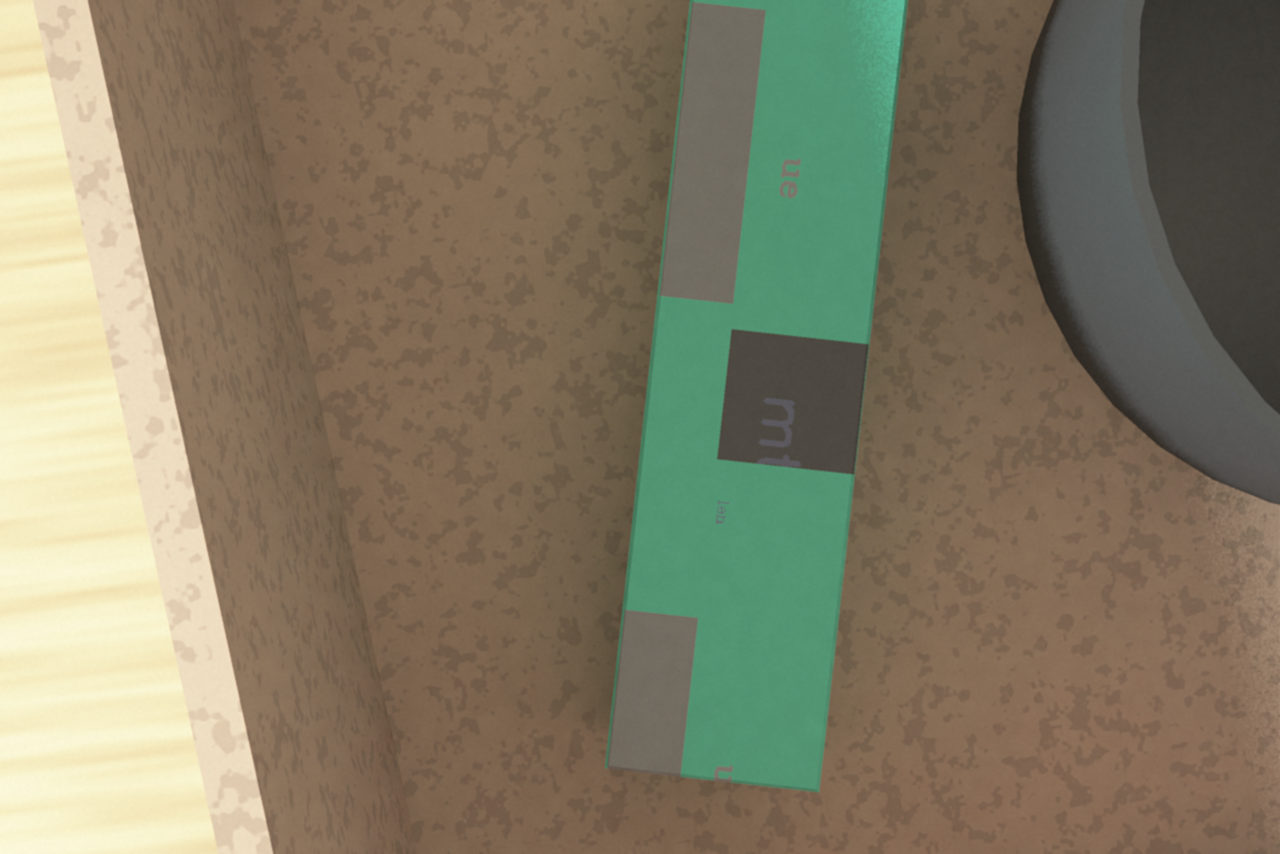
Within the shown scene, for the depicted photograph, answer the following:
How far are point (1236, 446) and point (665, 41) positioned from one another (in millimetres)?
156

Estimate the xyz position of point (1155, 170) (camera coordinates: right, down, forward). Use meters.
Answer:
(0.117, -0.058, 0.379)

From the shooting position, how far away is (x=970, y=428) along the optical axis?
38.4 cm

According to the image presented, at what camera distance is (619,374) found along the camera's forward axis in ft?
1.263

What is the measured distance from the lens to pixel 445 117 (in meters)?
0.385

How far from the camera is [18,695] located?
390 mm

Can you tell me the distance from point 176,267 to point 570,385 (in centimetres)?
11.8

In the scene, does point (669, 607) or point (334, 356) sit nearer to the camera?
point (669, 607)

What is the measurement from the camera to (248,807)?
269mm

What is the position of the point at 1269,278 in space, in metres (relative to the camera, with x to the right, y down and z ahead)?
(0.143, -0.034, 0.379)

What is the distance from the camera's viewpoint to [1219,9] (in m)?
0.379

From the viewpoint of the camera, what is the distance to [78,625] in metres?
0.390

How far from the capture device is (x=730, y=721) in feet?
1.143

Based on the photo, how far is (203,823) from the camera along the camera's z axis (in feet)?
1.279

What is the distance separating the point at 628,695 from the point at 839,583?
50mm

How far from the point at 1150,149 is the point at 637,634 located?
0.161 metres

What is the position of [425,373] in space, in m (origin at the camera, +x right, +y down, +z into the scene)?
(-0.049, -0.012, 0.385)

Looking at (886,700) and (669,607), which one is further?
(886,700)

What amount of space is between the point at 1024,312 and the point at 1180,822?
0.403 ft

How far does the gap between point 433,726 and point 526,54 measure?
0.156 m
